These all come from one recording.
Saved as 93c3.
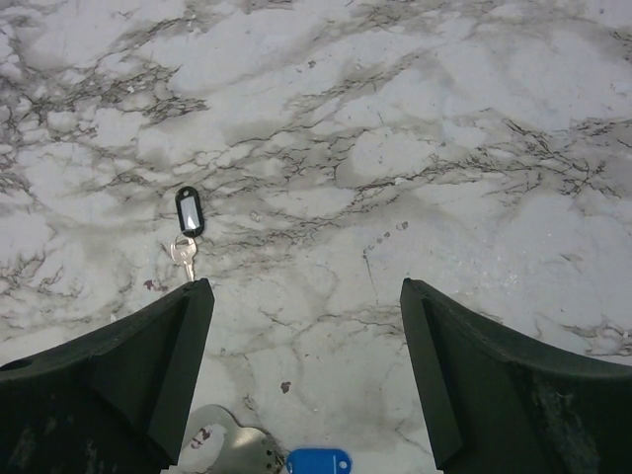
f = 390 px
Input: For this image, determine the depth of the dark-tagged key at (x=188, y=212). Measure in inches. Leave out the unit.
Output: 13.5
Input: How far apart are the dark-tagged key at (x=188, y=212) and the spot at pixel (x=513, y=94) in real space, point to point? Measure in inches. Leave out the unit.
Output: 11.3
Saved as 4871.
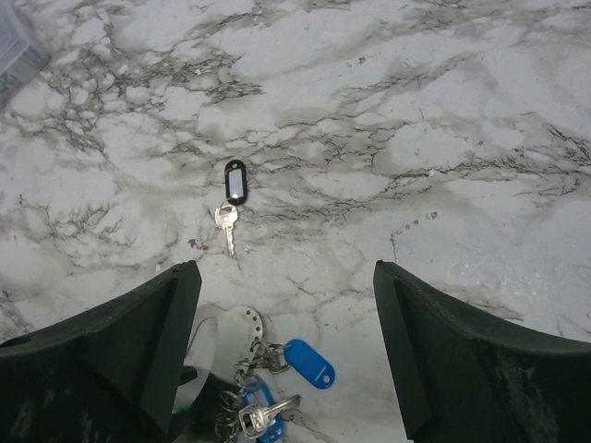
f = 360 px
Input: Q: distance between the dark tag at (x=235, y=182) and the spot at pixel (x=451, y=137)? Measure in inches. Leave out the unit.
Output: 7.9
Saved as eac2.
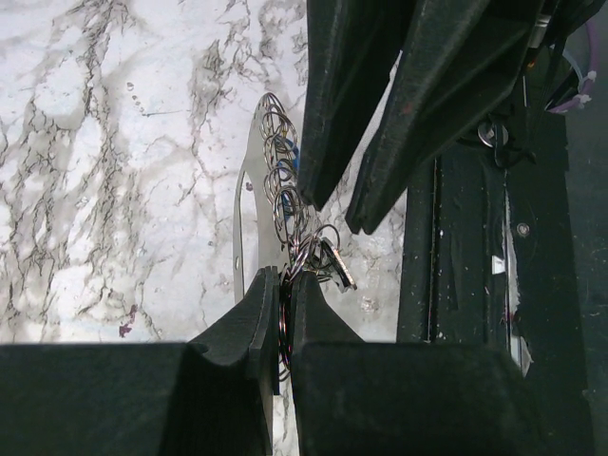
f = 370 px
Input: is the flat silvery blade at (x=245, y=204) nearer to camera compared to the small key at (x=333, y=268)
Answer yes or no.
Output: No.
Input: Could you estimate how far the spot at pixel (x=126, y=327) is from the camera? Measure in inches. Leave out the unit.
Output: 11.1
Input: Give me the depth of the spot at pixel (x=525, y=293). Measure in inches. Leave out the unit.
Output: 12.3
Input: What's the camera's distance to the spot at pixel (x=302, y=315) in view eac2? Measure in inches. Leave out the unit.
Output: 3.8
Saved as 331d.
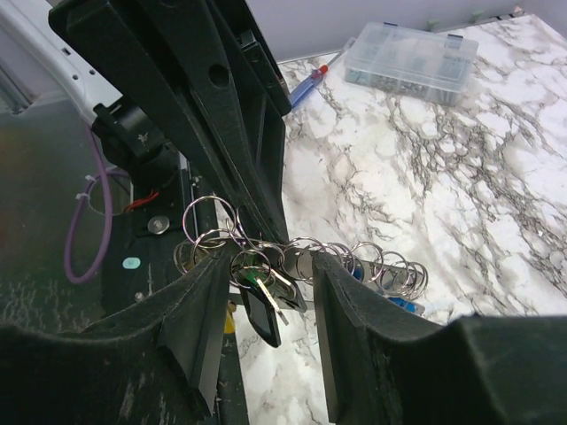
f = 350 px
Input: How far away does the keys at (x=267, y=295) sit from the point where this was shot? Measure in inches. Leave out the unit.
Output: 6.2
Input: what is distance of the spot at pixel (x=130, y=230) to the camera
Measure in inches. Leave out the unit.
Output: 18.8
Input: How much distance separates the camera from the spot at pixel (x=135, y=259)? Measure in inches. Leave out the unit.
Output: 17.7
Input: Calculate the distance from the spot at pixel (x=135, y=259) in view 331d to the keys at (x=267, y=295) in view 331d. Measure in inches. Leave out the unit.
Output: 13.7
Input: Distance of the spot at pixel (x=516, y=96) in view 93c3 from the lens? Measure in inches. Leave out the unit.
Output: 11.9
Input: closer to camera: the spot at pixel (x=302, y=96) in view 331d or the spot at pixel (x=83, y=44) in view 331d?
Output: spot at pixel (x=83, y=44) in view 331d
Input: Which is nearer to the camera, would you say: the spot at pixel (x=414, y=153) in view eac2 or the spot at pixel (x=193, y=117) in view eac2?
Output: spot at pixel (x=414, y=153) in view eac2
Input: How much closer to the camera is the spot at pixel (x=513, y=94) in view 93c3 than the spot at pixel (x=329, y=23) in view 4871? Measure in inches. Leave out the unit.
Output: 2.6
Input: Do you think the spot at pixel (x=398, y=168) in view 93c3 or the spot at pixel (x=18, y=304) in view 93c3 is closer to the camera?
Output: spot at pixel (x=398, y=168) in view 93c3
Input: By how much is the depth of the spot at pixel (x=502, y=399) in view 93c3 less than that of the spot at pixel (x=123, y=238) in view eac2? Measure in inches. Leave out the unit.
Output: 9.3
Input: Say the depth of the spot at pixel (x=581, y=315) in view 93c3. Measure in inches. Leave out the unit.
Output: 10.6
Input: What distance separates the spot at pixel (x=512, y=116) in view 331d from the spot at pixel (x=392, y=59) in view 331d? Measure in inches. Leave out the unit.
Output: 8.5
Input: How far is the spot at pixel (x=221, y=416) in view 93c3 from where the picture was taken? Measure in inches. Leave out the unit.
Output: 12.3
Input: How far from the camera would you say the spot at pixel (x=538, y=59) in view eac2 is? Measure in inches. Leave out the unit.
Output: 15.6
